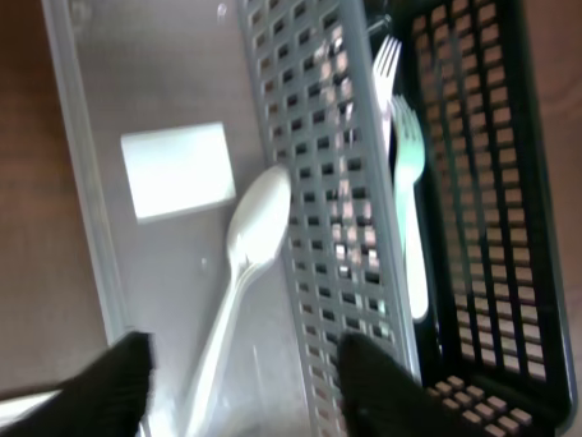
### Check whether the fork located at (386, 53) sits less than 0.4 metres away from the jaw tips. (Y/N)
Y

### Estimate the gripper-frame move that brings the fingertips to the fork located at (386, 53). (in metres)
right: 0.101 metres; up: 0.043 metres; forward: 0.232 metres

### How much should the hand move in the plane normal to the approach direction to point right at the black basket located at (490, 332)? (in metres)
right: 0.169 metres; down: 0.125 metres

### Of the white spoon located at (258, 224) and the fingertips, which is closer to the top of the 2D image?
the white spoon located at (258, 224)

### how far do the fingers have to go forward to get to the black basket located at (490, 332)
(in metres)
0.141 metres

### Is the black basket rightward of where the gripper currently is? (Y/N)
Y

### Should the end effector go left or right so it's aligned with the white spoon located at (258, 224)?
right

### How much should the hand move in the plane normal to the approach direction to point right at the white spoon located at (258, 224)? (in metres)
right: 0.011 metres; down: 0.044 metres

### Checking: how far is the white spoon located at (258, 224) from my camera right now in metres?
0.244 metres

